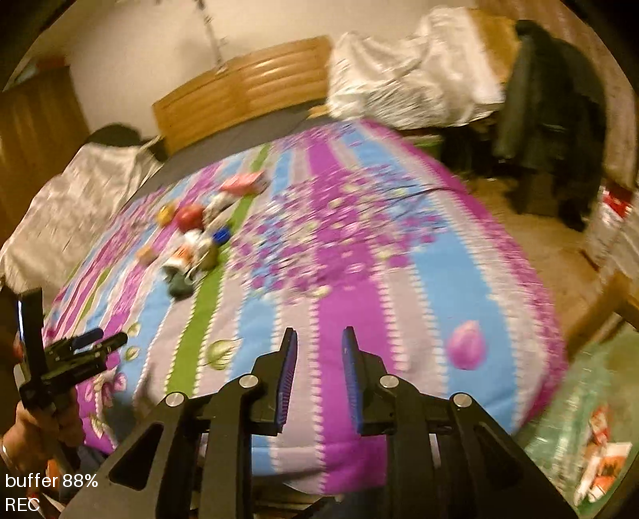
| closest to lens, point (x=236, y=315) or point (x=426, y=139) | point (x=236, y=315) |
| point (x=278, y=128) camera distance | 42.5 inches |
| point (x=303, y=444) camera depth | 6.7 inches |
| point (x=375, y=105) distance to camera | 37.5 inches |
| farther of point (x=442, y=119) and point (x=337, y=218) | point (x=442, y=119) |
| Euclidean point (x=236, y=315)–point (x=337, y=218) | 8.1 inches |
